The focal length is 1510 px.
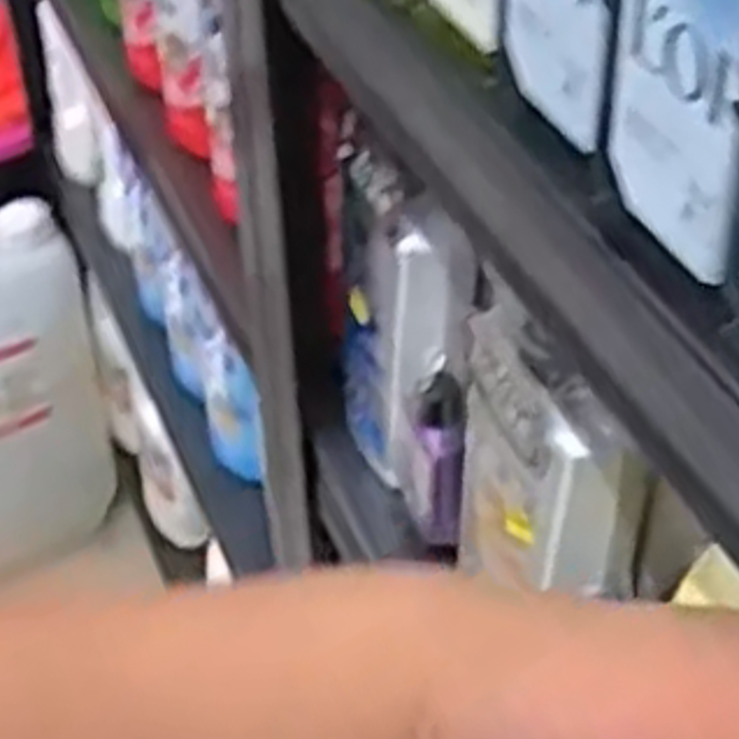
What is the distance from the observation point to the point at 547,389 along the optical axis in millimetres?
651

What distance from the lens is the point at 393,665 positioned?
11.57 inches

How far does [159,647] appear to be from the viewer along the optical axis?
31.4 cm

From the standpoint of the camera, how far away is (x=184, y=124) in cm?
111.2

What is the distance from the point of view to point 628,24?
0.41 m

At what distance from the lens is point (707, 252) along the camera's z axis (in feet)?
1.36

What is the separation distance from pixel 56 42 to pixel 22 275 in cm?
29.5

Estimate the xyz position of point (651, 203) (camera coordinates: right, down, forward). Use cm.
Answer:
(8.1, -4.8, 43.3)

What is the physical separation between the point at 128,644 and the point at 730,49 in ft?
0.67

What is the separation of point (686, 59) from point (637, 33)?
24 millimetres

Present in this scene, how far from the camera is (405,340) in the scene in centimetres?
76.9

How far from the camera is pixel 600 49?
442 mm

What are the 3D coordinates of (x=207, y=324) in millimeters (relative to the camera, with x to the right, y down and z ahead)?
(-137, -39, 1289)

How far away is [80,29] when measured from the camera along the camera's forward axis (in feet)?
5.05

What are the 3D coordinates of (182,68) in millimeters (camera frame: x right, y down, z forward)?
(-134, -215, 1065)
